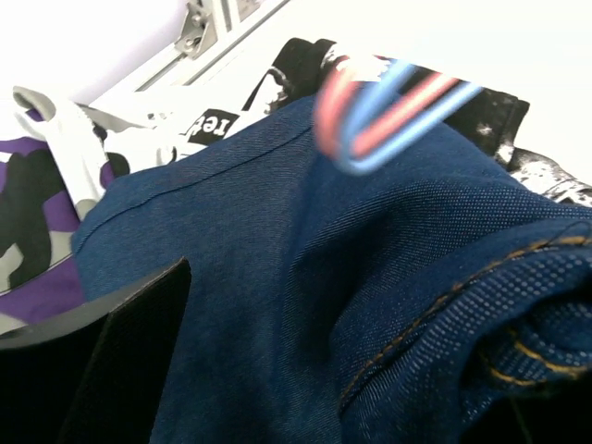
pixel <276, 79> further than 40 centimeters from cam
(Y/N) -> N.
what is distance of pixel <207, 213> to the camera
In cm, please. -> 18.5 centimeters.
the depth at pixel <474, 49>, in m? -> 0.486 meters.
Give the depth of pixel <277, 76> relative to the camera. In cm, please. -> 28.4 centimeters.
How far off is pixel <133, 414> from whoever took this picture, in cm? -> 10.2 centimeters.
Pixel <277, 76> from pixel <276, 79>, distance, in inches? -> 0.1 inches.
